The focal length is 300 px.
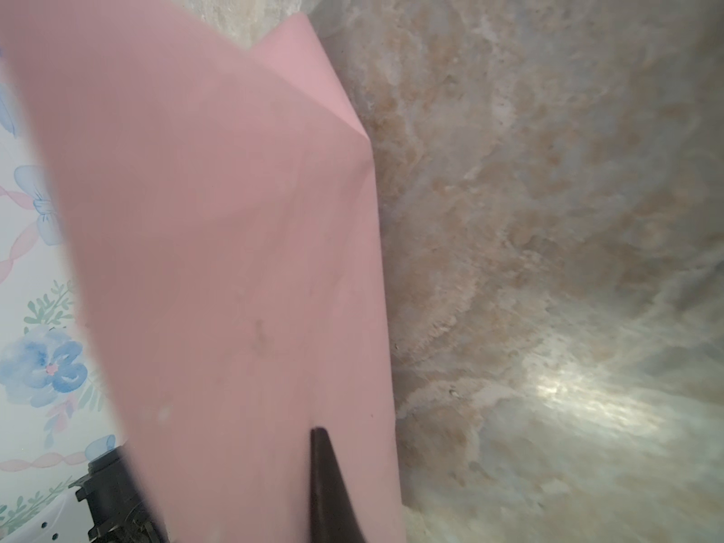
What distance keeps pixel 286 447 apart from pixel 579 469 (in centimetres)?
12.4

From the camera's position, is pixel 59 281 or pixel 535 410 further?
pixel 59 281

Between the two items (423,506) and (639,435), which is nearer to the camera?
(639,435)

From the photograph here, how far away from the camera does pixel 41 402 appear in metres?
0.517

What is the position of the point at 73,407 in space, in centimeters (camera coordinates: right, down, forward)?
(-61.7, 27.4, 56.2)

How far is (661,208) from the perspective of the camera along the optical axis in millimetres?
106

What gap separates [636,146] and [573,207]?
0.069 feet

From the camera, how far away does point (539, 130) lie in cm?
11.7

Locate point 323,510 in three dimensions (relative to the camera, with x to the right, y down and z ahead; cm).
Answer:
(-0.9, 4.8, 6.5)

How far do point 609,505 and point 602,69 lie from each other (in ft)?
0.473

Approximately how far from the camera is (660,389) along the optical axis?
11.6 cm

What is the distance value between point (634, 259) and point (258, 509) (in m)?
0.129

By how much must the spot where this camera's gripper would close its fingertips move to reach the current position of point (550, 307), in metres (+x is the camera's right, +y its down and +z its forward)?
(0.084, -0.038, 0.034)

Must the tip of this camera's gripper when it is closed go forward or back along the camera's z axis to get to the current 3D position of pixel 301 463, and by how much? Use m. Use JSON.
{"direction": "back", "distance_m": 0.019}

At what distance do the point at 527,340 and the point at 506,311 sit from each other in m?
0.013

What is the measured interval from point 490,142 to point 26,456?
89.7 centimetres

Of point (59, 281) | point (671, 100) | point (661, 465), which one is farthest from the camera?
point (59, 281)

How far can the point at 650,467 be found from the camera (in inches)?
4.82

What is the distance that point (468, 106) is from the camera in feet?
0.417

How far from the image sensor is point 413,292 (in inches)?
6.28

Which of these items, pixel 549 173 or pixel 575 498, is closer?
pixel 549 173

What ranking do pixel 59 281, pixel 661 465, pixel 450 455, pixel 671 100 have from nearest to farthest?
pixel 671 100
pixel 661 465
pixel 450 455
pixel 59 281

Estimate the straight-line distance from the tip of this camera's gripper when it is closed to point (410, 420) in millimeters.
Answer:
98

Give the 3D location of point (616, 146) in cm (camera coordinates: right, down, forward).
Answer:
(7.7, -3.6, 10.8)

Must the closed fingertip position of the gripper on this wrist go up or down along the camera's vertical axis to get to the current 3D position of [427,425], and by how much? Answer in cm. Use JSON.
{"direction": "down", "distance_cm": 2.7}

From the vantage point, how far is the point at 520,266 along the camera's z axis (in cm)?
13.0

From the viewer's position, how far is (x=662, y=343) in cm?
11.3
